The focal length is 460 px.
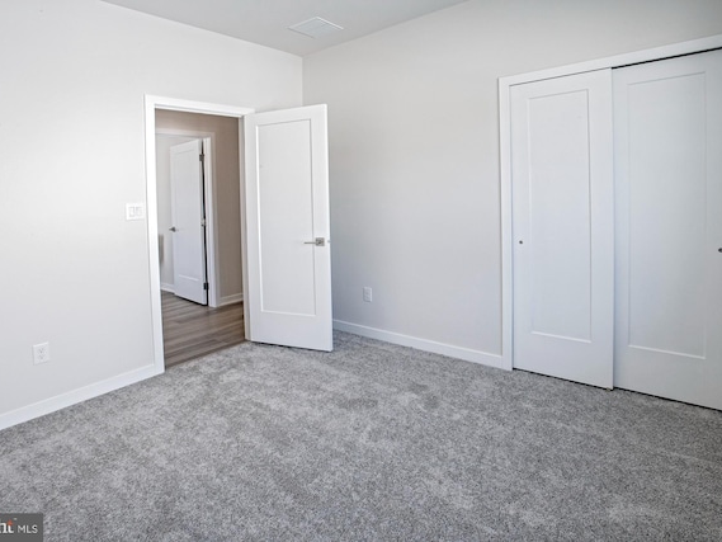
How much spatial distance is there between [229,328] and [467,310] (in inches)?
96.3

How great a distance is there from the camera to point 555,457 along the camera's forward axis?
2163mm

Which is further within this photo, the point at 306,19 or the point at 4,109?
the point at 306,19

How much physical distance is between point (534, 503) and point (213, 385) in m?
2.15

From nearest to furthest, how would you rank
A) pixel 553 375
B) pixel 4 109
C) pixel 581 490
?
pixel 581 490 → pixel 4 109 → pixel 553 375

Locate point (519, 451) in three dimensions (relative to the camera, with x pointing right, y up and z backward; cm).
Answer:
(78, -88, -223)

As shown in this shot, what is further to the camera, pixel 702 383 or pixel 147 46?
pixel 147 46

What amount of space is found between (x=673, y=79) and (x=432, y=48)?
1.64 metres

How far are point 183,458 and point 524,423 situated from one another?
1791 mm

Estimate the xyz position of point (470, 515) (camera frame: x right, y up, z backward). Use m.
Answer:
(0.43, -0.96, -1.78)

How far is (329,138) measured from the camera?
4258mm

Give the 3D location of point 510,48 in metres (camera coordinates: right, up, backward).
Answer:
(1.01, 1.50, -3.08)

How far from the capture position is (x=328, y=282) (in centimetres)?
369

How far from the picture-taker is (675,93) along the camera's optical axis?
8.41 ft

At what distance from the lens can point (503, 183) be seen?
3168mm

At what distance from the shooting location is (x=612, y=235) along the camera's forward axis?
9.19 ft

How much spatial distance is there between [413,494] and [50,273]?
2.47 metres

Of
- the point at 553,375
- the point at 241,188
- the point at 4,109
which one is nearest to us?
the point at 4,109

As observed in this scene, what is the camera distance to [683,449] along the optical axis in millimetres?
2199

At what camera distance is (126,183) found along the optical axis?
314cm

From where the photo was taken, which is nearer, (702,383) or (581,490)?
(581,490)

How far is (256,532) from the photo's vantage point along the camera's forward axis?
5.62ft

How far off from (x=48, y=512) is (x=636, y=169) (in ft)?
11.3
